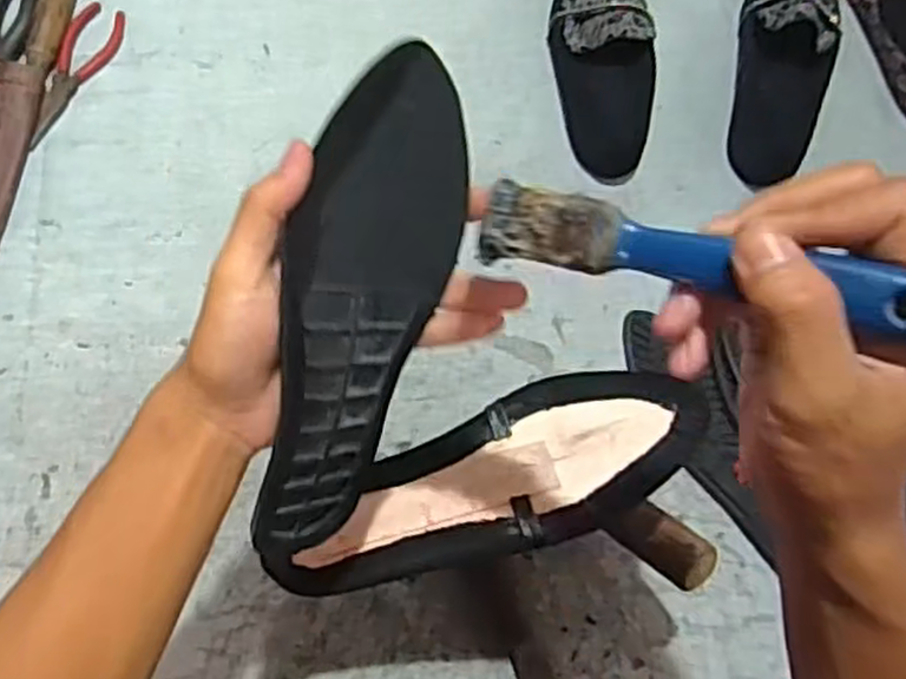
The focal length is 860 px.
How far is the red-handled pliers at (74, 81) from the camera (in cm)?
76.3
